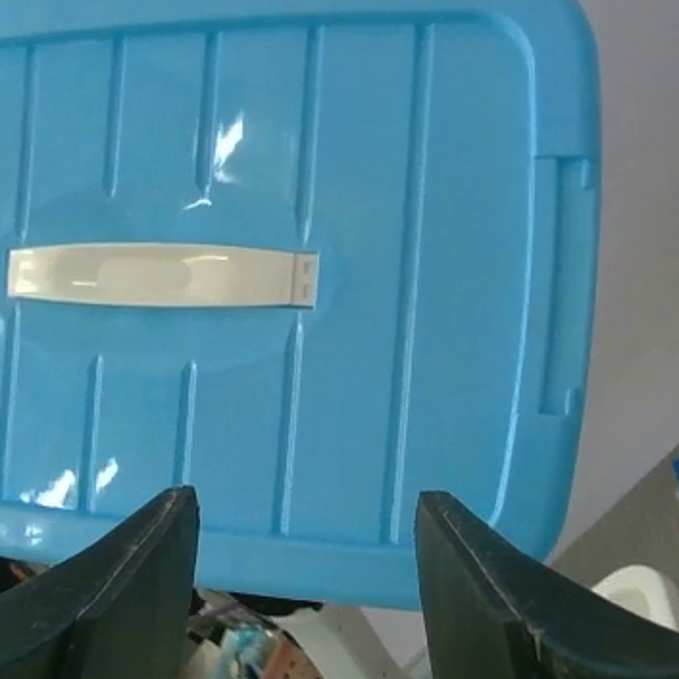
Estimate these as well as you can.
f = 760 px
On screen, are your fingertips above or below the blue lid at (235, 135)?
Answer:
below
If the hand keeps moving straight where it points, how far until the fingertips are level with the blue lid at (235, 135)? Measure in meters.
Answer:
approx. 0.151 m
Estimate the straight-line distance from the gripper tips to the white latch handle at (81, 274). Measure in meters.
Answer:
approx. 0.150 m
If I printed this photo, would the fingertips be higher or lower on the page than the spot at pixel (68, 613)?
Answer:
higher
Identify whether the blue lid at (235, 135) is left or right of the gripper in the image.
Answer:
left
